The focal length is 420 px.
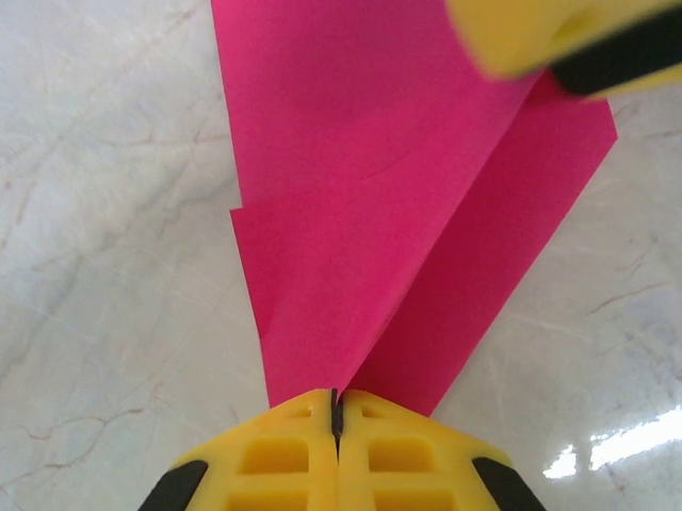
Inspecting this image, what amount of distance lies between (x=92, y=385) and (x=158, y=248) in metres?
0.043

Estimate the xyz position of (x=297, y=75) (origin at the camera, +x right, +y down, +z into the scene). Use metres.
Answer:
(-0.010, -0.048, 0.111)

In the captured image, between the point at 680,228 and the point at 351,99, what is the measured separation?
82 mm

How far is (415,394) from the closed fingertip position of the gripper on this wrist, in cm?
1.8

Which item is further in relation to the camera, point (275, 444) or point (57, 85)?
point (57, 85)

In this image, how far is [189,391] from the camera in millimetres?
111

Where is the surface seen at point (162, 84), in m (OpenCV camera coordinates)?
(-0.051, -0.051, 0.123)

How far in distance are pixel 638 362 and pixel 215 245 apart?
106 mm

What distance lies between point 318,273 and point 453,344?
3.6 centimetres

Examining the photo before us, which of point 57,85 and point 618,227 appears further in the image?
point 57,85

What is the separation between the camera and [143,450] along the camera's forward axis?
0.365ft

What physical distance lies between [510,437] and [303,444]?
53 millimetres

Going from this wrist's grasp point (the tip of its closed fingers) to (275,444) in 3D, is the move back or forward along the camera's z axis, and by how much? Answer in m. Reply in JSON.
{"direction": "back", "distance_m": 0.022}

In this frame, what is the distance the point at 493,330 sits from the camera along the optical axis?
0.323 ft

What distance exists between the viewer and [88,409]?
11.6 centimetres

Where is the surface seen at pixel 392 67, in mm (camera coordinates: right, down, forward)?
(15, -48, 106)

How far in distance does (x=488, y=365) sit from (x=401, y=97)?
6.9 cm

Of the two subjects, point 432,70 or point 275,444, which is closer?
point 275,444

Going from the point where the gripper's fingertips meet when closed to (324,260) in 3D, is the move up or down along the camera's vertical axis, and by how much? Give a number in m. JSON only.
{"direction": "up", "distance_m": 0.034}

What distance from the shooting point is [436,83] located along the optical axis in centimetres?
10.2

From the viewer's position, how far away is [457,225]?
95mm

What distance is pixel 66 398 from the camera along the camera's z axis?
11.7cm

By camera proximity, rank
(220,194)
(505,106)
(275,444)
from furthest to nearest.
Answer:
(220,194) → (505,106) → (275,444)

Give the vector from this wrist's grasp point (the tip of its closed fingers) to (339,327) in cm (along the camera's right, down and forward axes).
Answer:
(0.0, -1.8, 0.7)

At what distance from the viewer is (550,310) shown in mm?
97

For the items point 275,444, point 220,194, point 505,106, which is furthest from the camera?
point 220,194

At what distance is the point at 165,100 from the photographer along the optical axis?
0.122 m
